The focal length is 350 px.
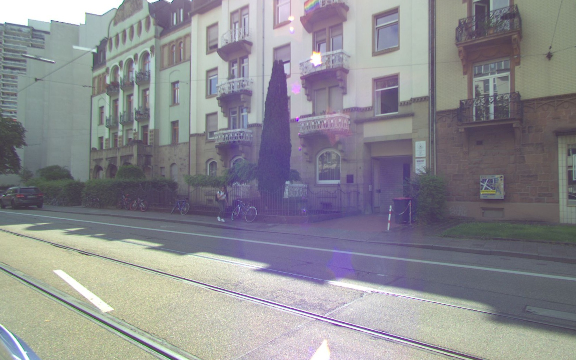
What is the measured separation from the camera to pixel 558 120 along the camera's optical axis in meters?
13.7

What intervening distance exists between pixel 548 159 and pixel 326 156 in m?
11.1

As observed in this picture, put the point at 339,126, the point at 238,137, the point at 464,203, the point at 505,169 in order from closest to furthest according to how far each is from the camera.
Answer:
the point at 505,169, the point at 464,203, the point at 339,126, the point at 238,137

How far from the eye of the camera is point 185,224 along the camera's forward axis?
15.9 metres

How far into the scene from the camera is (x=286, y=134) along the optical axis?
16.4 meters

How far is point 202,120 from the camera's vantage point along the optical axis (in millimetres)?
28709

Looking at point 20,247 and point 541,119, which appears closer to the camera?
point 20,247

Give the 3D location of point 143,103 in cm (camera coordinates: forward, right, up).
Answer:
(3432, -1402, 729)

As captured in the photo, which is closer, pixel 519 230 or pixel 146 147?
pixel 519 230

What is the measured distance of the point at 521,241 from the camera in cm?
951

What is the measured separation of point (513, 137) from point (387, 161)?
765cm

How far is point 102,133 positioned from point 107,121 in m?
4.07

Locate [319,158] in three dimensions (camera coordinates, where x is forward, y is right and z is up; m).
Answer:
(21.18, 1.93, 1.28)

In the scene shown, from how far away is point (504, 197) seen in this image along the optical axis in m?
14.5

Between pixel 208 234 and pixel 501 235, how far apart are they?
934cm

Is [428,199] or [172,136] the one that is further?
[172,136]

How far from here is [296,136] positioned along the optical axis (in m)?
22.3

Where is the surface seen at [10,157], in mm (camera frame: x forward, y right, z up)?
(51633, -40120, 3167)

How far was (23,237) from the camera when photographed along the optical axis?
1117cm

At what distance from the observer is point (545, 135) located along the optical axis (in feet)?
45.7

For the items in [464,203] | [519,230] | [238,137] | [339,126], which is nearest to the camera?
[519,230]

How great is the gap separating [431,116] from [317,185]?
731 centimetres

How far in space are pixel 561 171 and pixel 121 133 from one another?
36.4m
